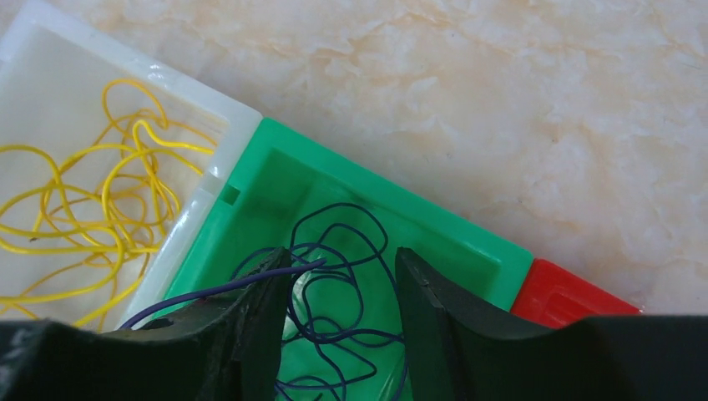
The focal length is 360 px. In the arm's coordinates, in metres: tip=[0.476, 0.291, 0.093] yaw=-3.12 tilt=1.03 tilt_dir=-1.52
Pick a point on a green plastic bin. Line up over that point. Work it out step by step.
Green plastic bin: pixel (259, 194)
Spot straight below the gripper: (351, 255)
Error right in the picture ≈ -0.036 m
Error up in the picture ≈ 0.025 m
Picture right, in the arm's axes = (cos(yaw), sin(yaw)) = (cos(-3.12), sin(-3.12)) = (-1.000, -0.022)
Picture up, in the arm's axes = (-sin(yaw), cos(yaw)) = (0.022, -1.000)
Move = error right · picture right + error up · picture up = -0.036 · (-1.000, -0.022) + 0.025 · (0.022, -1.000) = (0.037, -0.024) m
New position = tip + move = (0.476, 0.291) + (0.037, -0.024) = (0.513, 0.267) m
Distance to move = √(0.037² + (-0.024)²) = 0.044 m
Lined up already (within 0.02 m)? 0.044 ≥ 0.02, so no
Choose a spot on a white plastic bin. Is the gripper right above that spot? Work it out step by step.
White plastic bin: pixel (63, 58)
Spot straight below the gripper: (351, 255)
Error right in the picture ≈ -0.132 m
Error up in the picture ≈ 0.090 m
Picture right, in the arm's axes = (cos(yaw), sin(yaw)) = (cos(-3.12), sin(-3.12)) = (-1.000, -0.022)
Picture up, in the arm's axes = (-sin(yaw), cos(yaw)) = (0.022, -1.000)
Move = error right · picture right + error up · picture up = -0.132 · (-1.000, -0.022) + 0.090 · (0.022, -1.000) = (0.134, -0.087) m
New position = tip + move = (0.476, 0.291) + (0.134, -0.087) = (0.610, 0.204) m
Distance to move = √(0.134² + (-0.087)²) = 0.160 m
Lined up (within 0.02 m)? 0.160 ≥ 0.02, so no
